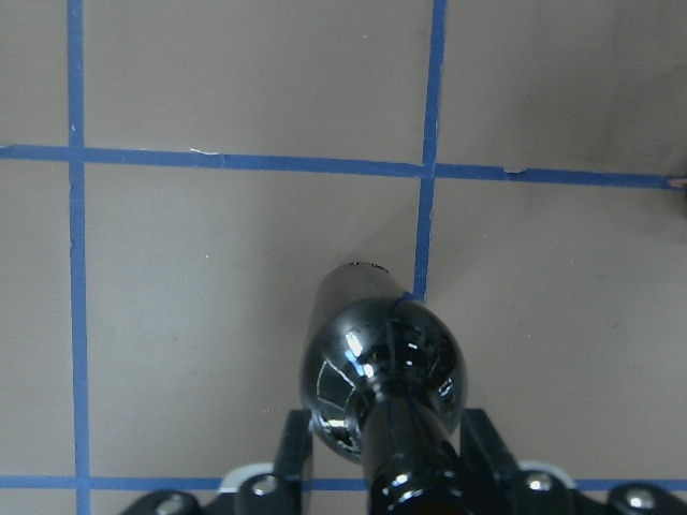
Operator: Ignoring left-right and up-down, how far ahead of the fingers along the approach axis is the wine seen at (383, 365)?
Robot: 3.1 cm.
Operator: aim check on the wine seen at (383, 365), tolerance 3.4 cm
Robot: Yes.
